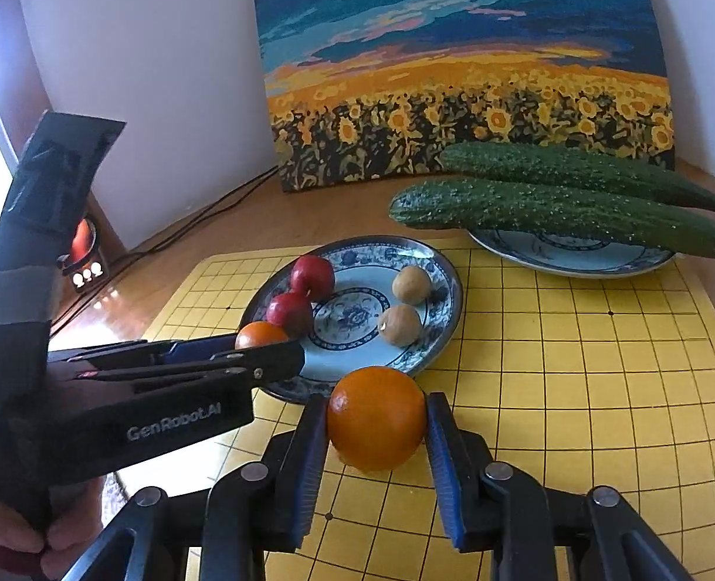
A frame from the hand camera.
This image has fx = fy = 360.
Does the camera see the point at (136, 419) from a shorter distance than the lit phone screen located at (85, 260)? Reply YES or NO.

YES

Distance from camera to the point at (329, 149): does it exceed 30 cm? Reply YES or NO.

YES

